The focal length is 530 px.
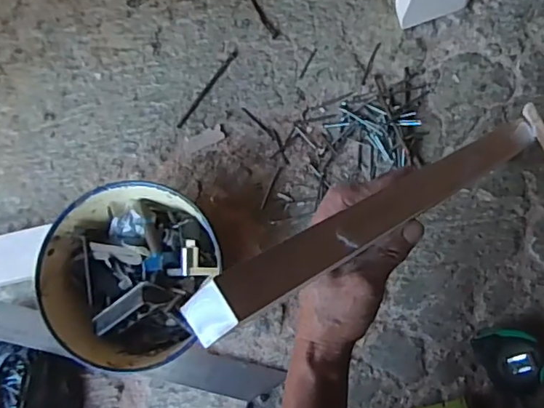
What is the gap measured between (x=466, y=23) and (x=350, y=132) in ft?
0.576

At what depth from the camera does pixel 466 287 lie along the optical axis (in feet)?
1.769

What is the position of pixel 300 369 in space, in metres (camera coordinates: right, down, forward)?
(0.024, 0.124, 0.390)

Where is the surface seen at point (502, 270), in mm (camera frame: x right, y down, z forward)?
(247, 71, 530)

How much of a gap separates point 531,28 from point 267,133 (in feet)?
1.028

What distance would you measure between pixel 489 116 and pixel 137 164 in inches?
15.82

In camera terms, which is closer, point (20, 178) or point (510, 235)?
point (510, 235)

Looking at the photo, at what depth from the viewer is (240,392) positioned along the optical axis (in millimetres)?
575

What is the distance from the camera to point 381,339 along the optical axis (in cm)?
55.5

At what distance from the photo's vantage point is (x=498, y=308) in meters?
0.527

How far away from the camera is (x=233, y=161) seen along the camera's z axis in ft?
2.060

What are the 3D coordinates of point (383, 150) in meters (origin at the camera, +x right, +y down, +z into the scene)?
(0.126, -0.057, 0.576)

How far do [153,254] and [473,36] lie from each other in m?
0.413

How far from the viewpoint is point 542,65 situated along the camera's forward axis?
0.547m

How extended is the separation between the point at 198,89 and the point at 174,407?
360mm

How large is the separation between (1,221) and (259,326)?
33.0cm

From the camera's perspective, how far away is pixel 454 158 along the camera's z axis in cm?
42.7

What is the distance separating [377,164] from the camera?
578 millimetres

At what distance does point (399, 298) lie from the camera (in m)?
0.556

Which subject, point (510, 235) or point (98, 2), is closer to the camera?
point (510, 235)
